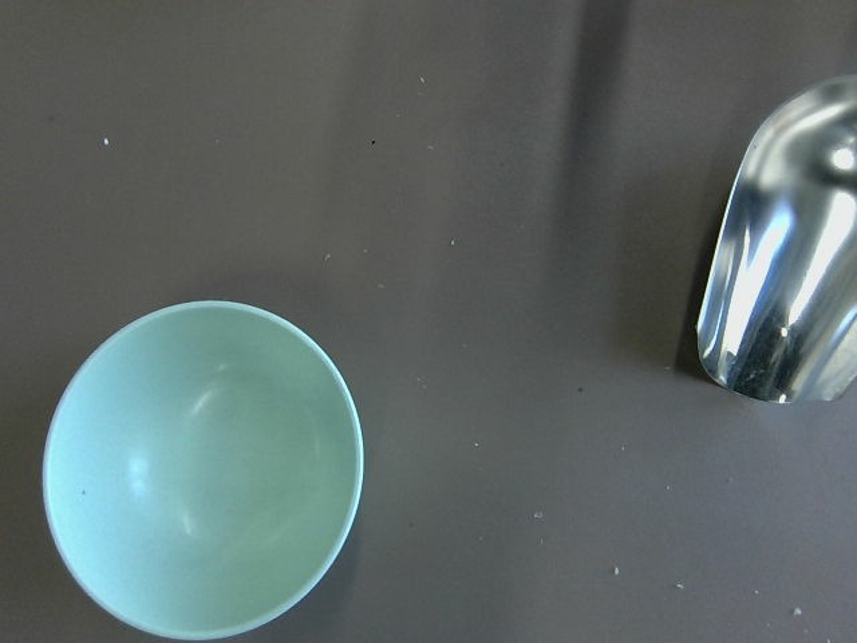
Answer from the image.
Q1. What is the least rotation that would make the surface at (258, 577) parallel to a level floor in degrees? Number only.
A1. 62

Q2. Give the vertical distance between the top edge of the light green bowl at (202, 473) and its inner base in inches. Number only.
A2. 1.9

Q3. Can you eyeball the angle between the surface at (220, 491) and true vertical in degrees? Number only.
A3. 85

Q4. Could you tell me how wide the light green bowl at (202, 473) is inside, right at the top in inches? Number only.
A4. 5.2

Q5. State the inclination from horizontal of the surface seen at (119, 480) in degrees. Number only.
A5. 59

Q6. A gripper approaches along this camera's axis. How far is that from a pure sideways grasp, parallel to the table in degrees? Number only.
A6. 80

